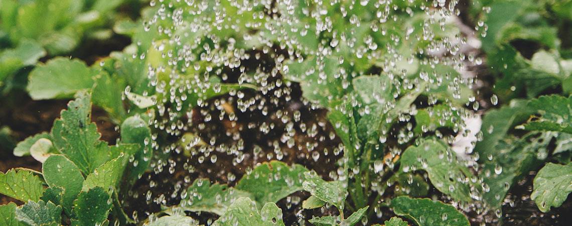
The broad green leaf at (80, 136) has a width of 4.3 cm.
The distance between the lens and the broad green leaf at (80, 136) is 76.0 cm.
